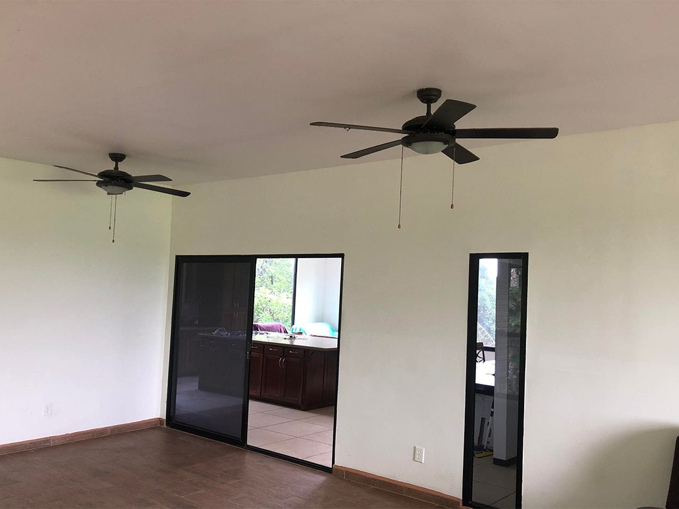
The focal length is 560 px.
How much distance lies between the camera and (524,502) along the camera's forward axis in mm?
3923

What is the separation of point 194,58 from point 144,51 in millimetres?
242

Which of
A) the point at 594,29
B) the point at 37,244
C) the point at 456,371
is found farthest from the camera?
the point at 37,244

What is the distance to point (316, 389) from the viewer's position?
7815 mm

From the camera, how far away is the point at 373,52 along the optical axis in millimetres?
2707

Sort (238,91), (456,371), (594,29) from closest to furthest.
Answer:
(594,29) < (238,91) < (456,371)

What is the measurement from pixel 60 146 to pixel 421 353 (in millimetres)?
3566

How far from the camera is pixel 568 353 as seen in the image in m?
3.82

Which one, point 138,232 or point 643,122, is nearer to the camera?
point 643,122

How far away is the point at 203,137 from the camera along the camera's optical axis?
4412 millimetres

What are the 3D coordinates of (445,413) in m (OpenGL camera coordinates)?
(0.83, -1.25, -4.37)

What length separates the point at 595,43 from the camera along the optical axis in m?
2.51

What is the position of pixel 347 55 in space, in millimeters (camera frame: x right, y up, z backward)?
(42, 988, -2757)

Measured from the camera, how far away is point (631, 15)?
7.38ft

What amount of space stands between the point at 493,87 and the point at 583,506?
278 cm

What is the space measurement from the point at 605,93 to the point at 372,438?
325 cm

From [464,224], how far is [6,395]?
4.54 metres

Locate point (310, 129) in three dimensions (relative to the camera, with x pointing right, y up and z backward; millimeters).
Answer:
(-212, 913, -4059)

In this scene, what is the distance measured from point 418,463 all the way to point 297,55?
3.29 m

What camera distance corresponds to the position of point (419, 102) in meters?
3.39

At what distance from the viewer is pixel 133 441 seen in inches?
233

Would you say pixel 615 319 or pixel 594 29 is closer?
pixel 594 29

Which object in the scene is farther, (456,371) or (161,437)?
(161,437)
